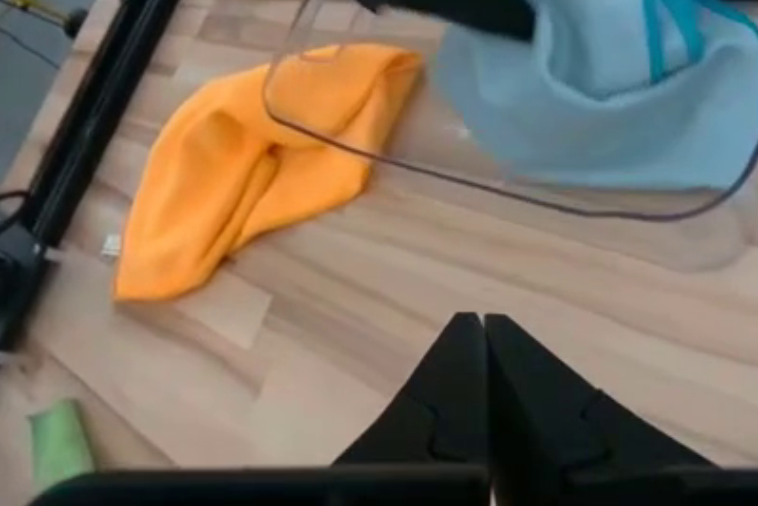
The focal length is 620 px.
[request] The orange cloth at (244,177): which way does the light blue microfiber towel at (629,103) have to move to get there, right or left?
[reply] left
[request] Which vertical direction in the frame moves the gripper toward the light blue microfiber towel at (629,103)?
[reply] up
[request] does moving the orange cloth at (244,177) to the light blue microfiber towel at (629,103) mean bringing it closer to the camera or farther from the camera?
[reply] closer
